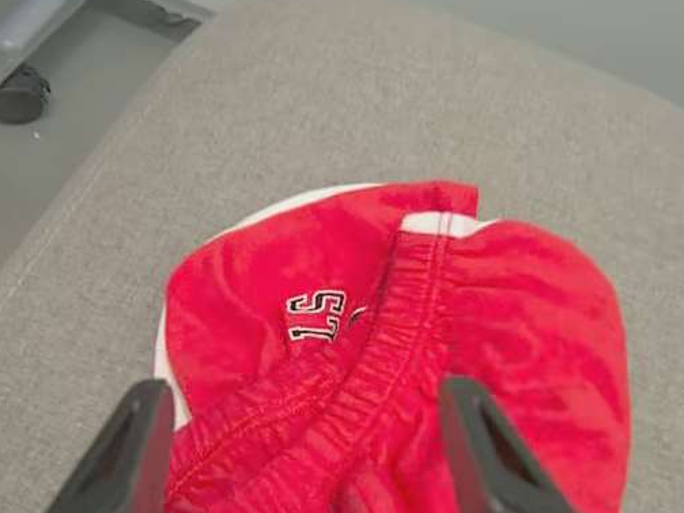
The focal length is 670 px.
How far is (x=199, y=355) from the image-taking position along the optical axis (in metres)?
0.21

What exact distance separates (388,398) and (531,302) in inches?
2.34

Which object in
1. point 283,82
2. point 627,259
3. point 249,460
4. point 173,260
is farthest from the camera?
point 283,82

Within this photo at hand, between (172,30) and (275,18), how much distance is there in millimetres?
545

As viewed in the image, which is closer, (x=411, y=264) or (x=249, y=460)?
(x=249, y=460)

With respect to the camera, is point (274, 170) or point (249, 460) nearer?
point (249, 460)

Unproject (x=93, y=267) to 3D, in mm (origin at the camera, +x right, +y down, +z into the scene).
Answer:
(-98, 4, 261)

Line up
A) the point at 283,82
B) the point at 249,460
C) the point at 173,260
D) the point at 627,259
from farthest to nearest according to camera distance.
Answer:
the point at 283,82
the point at 627,259
the point at 173,260
the point at 249,460

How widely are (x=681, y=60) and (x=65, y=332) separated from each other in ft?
1.91

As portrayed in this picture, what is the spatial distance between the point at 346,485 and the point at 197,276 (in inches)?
3.89

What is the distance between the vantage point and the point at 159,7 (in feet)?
2.70

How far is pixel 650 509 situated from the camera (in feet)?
0.72

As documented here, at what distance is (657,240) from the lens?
0.29m

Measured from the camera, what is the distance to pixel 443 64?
35.1cm

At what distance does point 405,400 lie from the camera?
193mm

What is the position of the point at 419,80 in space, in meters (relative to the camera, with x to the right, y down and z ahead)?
(0.037, -0.084, 0.340)

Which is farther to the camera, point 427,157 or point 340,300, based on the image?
point 427,157

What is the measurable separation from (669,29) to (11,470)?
61.2 centimetres

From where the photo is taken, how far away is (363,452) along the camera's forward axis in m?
0.17

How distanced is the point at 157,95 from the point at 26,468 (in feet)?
0.62

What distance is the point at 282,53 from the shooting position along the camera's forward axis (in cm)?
34.4

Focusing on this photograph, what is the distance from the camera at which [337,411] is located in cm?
18.7

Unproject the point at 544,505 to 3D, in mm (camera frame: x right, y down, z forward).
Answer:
(24, 29, 75)
